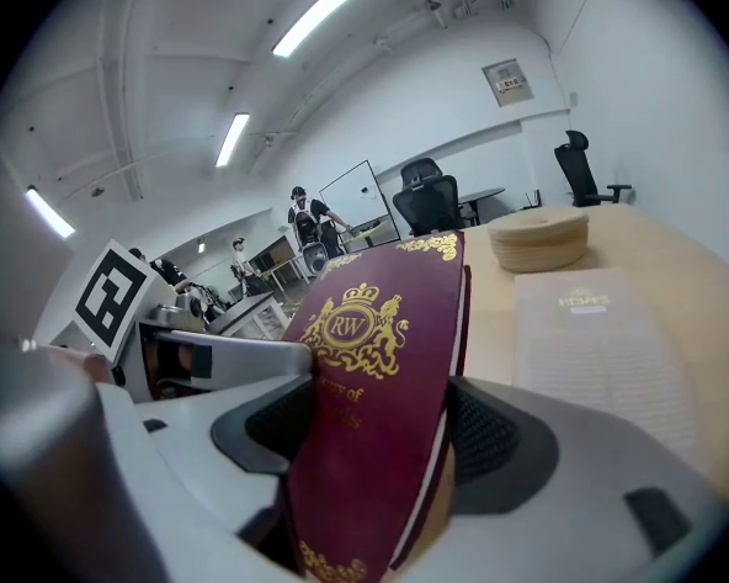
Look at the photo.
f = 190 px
depth at the spot at pixel (314,252): 234 cm
the spot at pixel (318,259) z distance from camera: 238 cm
camera-to-spot at pixel (239,174) distance: 349 cm
the spot at pixel (541,376) depth value: 11 cm
nearer item, the spot at pixel (392,187) vs the spot at pixel (489,360): the spot at pixel (489,360)
the spot at pixel (265,185) z-depth: 398 cm
